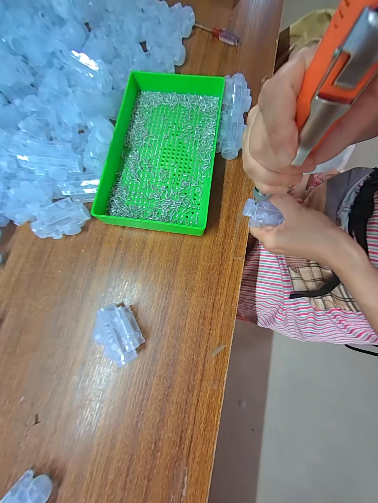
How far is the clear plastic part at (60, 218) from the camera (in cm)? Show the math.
Endpoints: (31, 229), (88, 209)
Physical size ≈ 8.5 cm
Size in the image = √((88 − 31)² + (229 − 209)²) = 60 px
Focal length ≈ 190 px
Distance = focal length × physical size / size in the image = 190 × 8.5 / 60 = 26.9 cm
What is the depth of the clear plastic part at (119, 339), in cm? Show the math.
Endpoints: (104, 307), (130, 361)
Physical size ≈ 7.4 cm
Size in the image = √((130 − 104)² + (361 − 307)²) = 60 px
Distance = focal length × physical size / size in the image = 190 × 7.4 / 60 = 23.4 cm
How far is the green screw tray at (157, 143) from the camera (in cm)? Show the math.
Endpoints: (167, 74), (147, 229)
Physical size ≈ 23.3 cm
Size in the image = √((167 − 147)² + (229 − 74)²) = 156 px
Distance = focal length × physical size / size in the image = 190 × 23.3 / 156 = 28.4 cm
